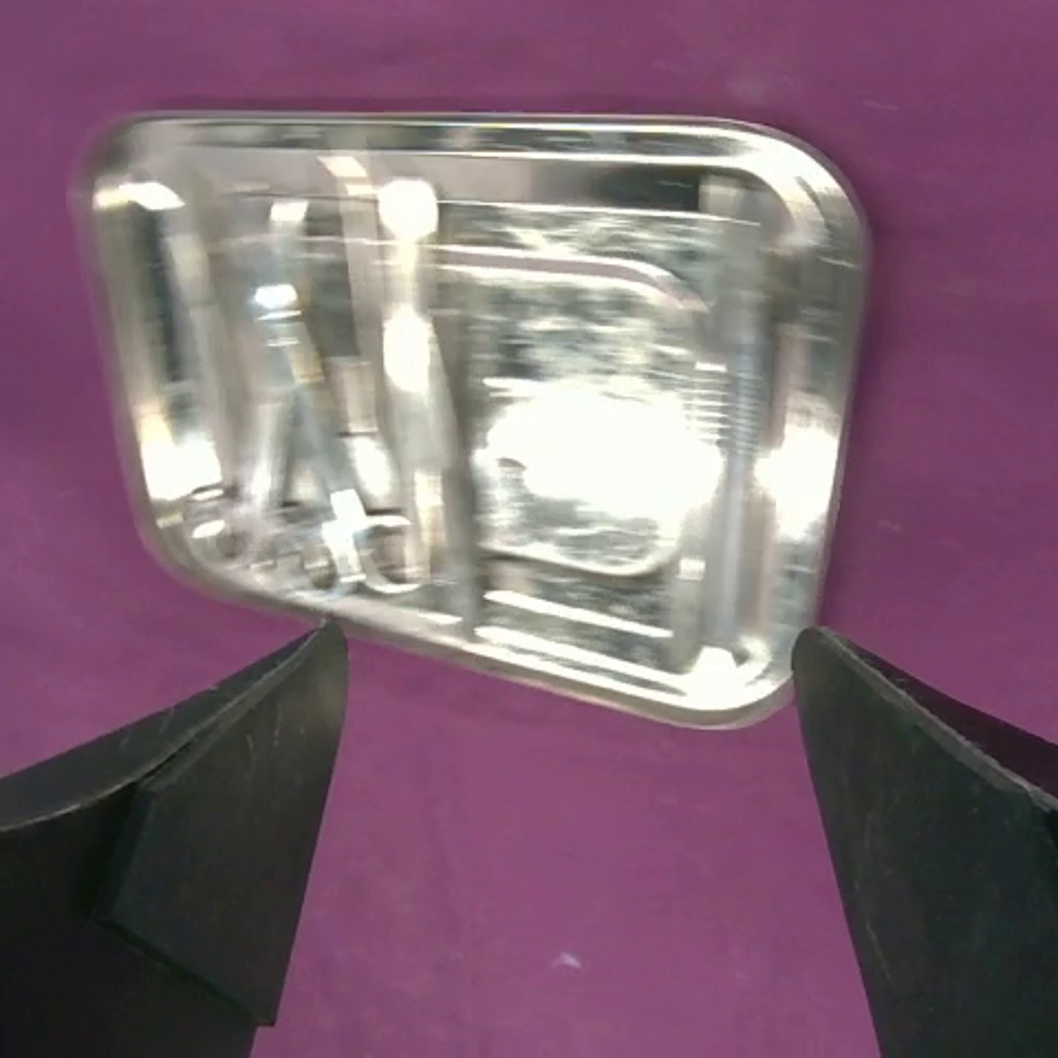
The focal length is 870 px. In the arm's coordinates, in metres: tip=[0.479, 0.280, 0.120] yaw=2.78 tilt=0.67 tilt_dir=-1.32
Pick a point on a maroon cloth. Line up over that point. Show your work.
Maroon cloth: at (552, 876)
Going straight down, the gripper lands at: (726, 493)
Offset right in the picture ≈ -0.059 m
Offset up in the picture ≈ -0.158 m
Picture right, in the arm's axes = (cos(yaw), sin(yaw)) = (cos(2.78), sin(2.78)) = (-0.935, 0.354)
Picture up, in the arm's axes = (-sin(yaw), cos(yaw)) = (-0.354, -0.935)
Move = offset right × picture right + offset up × picture up = -0.059 × (-0.935, 0.354) + (-0.158) × (-0.354, -0.935) = (0.111, 0.127) m
New position = tip + move = (0.479, 0.280) + (0.111, 0.127) = (0.590, 0.407) m
Length of the move = √(0.111² + 0.127²) = 0.169 m
Lined up before moving (within 0.02 m)? 0.169 ≥ 0.02, so no
